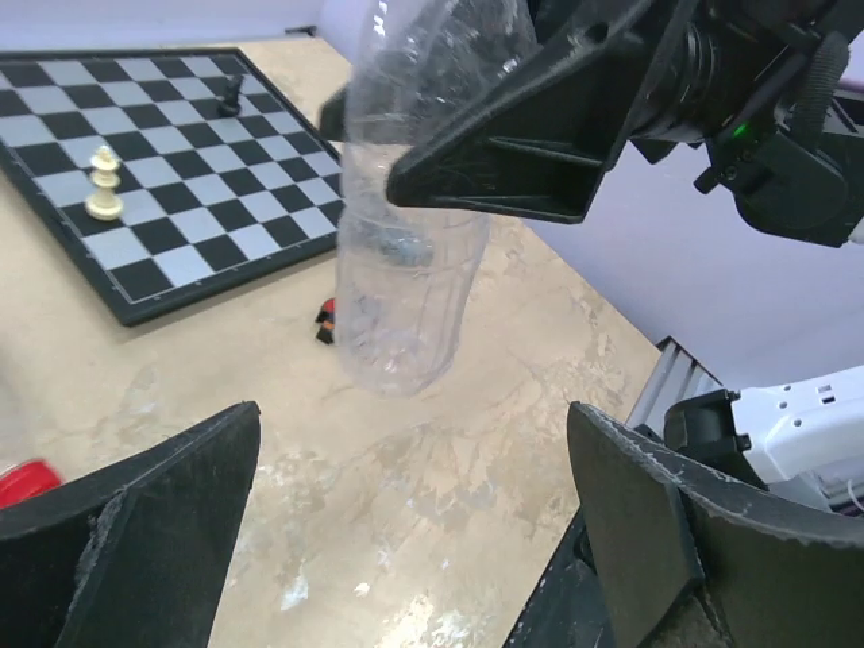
Distance the end effector must still advance to come level with the chessboard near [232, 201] (inches)? Round it. Leave out the unit.

14

is the chessboard left of the jaws
True or false?

True.

How far into the scene is the small red plastic cap, counting from the camera (inches)? Round it. Leave out the unit.

11

Does the small red plastic cap appear on the left or right relative to the tool tip?

left

